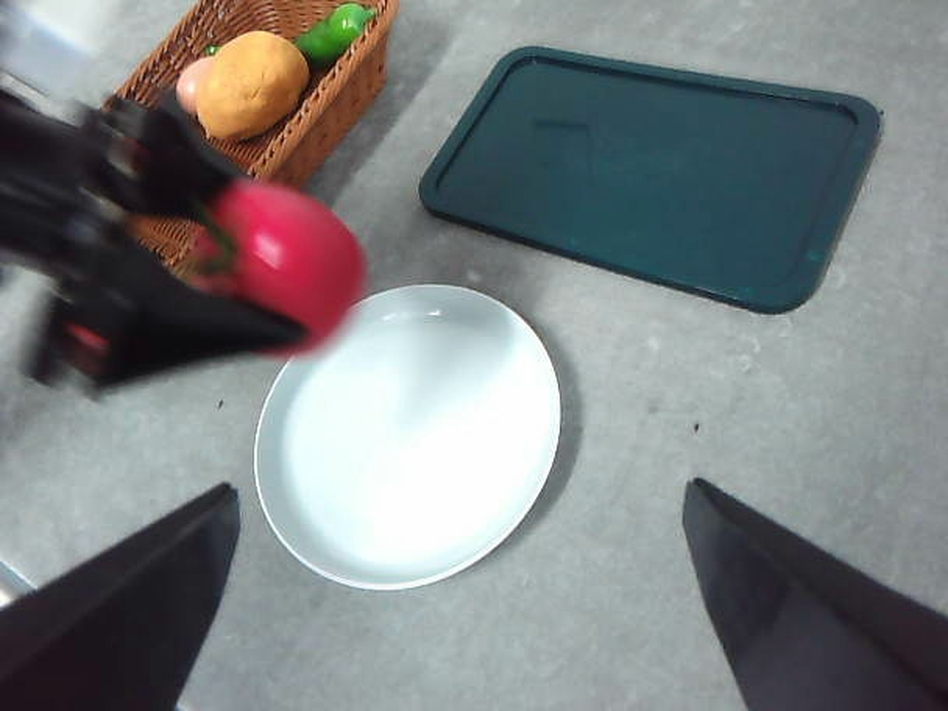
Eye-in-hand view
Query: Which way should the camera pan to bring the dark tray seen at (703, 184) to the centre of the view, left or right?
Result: Right
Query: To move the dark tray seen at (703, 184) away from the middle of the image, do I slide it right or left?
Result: Right
